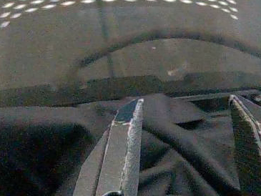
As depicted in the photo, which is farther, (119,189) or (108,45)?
(108,45)

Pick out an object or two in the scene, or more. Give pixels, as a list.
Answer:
- black clothes (26, 149)

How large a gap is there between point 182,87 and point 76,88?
13.8 centimetres

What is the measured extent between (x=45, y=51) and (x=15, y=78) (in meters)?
0.05

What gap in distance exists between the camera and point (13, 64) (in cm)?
33.6

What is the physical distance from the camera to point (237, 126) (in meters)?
0.10

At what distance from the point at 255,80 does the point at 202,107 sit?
98mm

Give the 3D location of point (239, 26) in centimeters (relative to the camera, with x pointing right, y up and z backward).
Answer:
(14.3, 9.4, -36.6)

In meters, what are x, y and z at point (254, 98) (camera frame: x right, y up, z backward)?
(0.163, -0.001, -0.374)

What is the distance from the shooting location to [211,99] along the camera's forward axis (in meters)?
0.37

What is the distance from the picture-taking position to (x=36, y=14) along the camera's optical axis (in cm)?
32.0

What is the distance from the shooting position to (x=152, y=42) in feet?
1.17

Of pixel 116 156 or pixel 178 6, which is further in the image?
pixel 178 6

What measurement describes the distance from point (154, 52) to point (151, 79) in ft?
0.12

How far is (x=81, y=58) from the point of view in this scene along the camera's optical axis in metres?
0.35

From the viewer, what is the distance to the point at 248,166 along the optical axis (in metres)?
0.09

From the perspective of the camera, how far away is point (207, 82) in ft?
1.28
